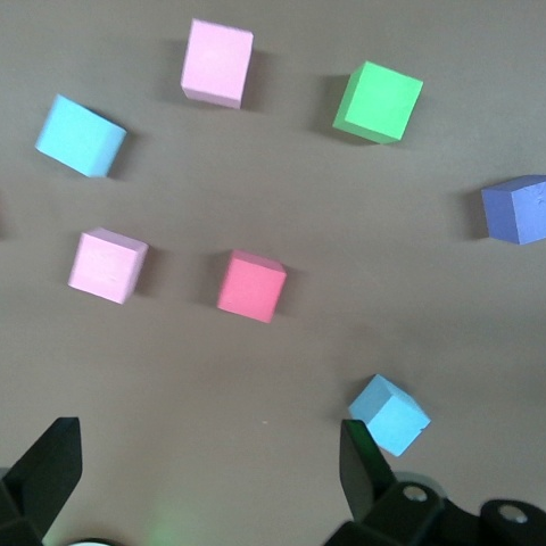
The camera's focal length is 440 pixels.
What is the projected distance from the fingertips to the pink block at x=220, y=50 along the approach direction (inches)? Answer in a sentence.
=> Along the gripper's pointing direction, the pink block at x=220, y=50 lies ahead of the fingertips by 11.4 in.
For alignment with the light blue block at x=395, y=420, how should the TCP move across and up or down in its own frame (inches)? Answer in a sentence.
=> In the gripper's frame, pointing the fingers straight at the light blue block at x=395, y=420 calls for a shift of 7.7 in right and 5.4 in down.
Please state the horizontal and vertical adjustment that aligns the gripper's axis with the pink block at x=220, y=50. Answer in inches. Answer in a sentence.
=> To center the pink block at x=220, y=50 on the tool axis, the gripper moves 0.3 in left and 10.3 in up.
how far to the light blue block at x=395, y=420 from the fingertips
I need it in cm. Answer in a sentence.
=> The straight-line distance between the gripper tips and the light blue block at x=395, y=420 is 42.2 cm.
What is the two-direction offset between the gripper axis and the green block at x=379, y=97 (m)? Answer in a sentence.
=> To center the green block at x=379, y=97 on the tool axis, the gripper moves 0.152 m right and 0.219 m up.
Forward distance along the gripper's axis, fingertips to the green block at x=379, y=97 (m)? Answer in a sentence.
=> The approach depth from the fingertips to the green block at x=379, y=97 is about 0.297 m.
